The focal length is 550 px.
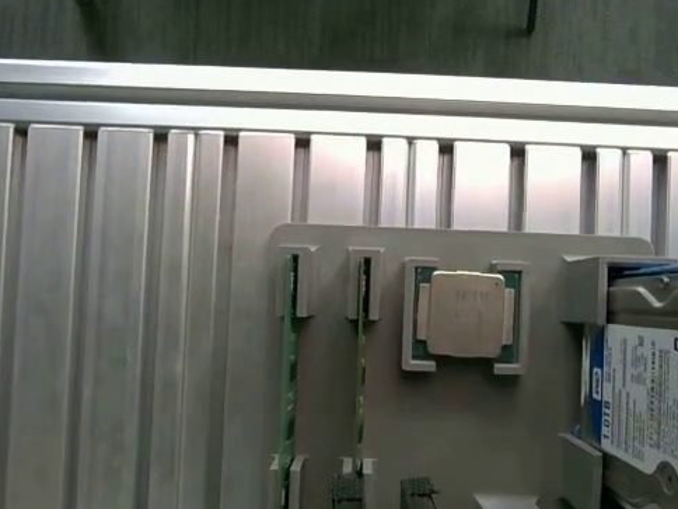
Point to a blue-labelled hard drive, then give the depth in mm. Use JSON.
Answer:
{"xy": [673, 411], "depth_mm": 198}

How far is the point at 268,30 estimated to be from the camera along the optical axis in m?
1.21

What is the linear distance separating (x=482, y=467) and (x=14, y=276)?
10.90 inches

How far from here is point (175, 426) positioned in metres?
0.30

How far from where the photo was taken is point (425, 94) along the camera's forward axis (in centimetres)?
31.2

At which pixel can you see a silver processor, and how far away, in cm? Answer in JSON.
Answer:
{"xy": [465, 313], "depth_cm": 27.8}

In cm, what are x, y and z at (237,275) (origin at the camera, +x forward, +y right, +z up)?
(30.3, -5.5, -1.2)

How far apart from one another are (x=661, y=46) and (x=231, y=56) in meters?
0.93

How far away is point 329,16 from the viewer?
121.0cm

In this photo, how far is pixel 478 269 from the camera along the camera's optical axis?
0.29 meters

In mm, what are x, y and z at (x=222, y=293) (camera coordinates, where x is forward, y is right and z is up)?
(305, -64, -22)

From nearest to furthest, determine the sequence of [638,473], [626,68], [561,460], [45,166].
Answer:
[638,473] < [561,460] < [45,166] < [626,68]

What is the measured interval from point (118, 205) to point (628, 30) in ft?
4.11

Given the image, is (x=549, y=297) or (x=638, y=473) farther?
(x=549, y=297)

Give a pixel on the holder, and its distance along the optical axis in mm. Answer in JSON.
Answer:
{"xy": [468, 435], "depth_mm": 287}

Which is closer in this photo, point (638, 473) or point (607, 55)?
point (638, 473)

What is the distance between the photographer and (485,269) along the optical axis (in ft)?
0.97

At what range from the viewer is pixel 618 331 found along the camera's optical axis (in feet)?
0.80

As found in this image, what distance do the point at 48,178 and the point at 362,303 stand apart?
0.19 m

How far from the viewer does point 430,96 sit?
31.1cm
